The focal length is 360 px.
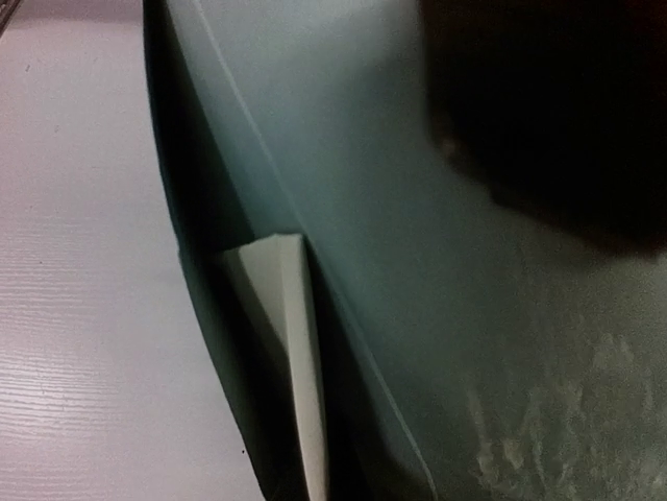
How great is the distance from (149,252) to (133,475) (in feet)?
0.582

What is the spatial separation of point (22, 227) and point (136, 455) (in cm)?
19.9

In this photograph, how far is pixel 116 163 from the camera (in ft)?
0.875

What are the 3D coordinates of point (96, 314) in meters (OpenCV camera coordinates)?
(-0.174, 0.048, 0.230)

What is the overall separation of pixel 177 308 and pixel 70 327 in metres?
0.088

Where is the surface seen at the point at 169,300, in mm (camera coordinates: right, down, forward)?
(-123, 38, 262)

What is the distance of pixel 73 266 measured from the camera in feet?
0.753

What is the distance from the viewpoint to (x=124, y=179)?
0.267 m

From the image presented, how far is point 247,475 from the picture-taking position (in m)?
0.248

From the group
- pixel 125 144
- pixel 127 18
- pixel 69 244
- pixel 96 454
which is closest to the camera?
pixel 96 454

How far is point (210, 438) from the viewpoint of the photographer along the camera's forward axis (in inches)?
9.64

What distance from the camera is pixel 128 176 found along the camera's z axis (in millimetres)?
270

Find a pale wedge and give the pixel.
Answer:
(291, 355)

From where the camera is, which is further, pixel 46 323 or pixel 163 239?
pixel 163 239

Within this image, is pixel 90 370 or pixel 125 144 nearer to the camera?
pixel 90 370

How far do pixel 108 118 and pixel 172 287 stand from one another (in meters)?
0.169

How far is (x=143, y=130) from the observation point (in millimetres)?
286

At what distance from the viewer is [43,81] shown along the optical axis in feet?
0.799
